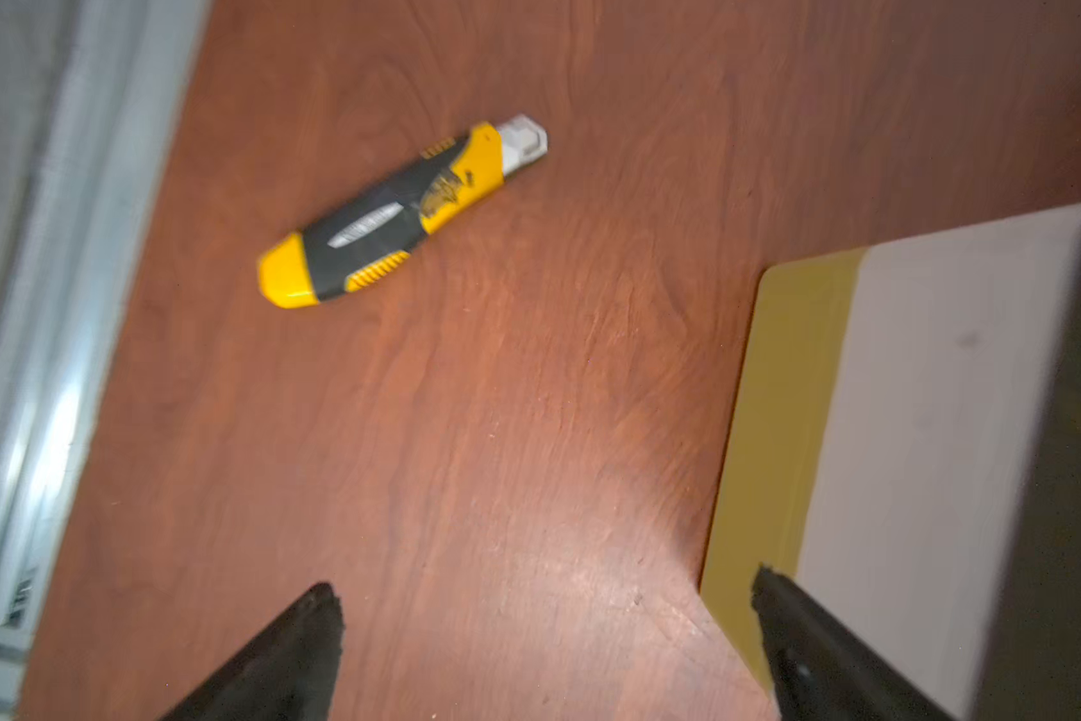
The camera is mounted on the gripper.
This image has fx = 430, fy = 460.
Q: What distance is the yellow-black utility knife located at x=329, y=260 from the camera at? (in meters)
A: roughly 0.213 m
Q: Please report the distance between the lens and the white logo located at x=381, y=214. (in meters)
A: roughly 0.215 m
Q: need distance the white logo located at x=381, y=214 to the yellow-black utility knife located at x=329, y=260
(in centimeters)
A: roughly 3.3 cm
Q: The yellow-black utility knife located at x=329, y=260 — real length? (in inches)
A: roughly 6.4 in
